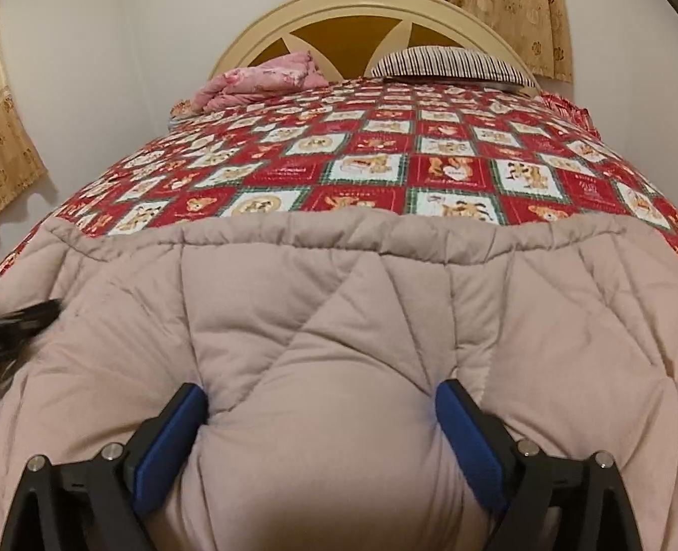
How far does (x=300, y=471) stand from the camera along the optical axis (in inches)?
2.89

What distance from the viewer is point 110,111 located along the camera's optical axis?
1373 millimetres

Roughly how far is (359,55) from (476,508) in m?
1.62

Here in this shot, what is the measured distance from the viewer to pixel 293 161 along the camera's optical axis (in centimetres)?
35.8

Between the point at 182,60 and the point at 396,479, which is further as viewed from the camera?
the point at 182,60

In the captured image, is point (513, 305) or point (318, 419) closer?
point (318, 419)

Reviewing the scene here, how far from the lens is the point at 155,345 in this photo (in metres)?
0.13

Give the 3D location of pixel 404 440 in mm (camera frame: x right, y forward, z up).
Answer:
(21, 85, -51)

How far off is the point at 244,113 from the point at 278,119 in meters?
0.30

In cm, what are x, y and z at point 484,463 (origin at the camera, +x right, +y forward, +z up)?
(4.3, 6.9, -5.3)

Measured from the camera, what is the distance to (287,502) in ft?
0.22

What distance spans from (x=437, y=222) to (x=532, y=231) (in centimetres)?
6.7

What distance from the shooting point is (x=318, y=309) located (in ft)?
0.45

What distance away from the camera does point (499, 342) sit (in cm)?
12.1

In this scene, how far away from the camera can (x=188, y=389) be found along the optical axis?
0.10 metres

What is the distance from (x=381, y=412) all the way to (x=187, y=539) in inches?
2.95

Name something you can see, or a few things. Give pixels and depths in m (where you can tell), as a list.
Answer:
- thick beige quilted comforter (327, 302)
- cream headboard (357, 10)
- striped pillow (453, 63): 0.882 m

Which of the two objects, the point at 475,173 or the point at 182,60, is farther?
the point at 182,60
